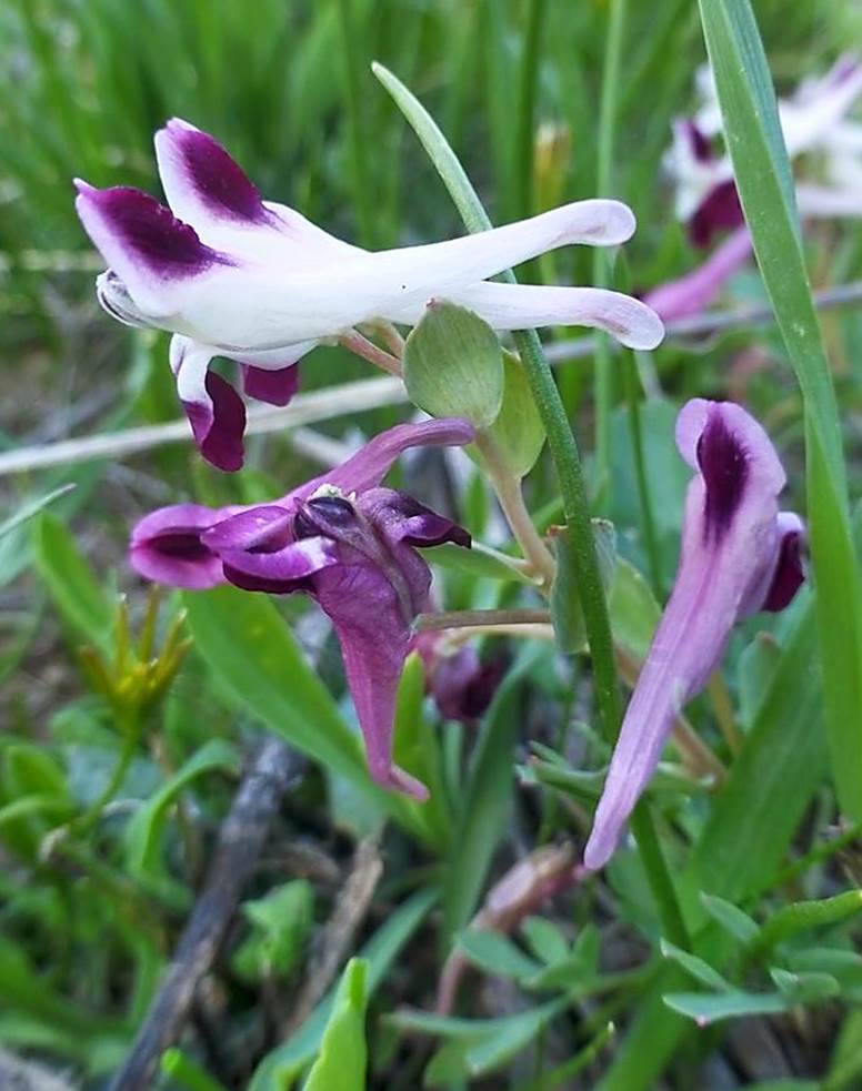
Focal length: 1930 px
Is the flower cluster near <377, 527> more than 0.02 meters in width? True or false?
True.
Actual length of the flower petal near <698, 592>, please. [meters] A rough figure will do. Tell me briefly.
0.02 meters.
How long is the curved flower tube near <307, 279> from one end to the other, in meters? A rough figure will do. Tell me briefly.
Roughly 0.02 meters at its longest.
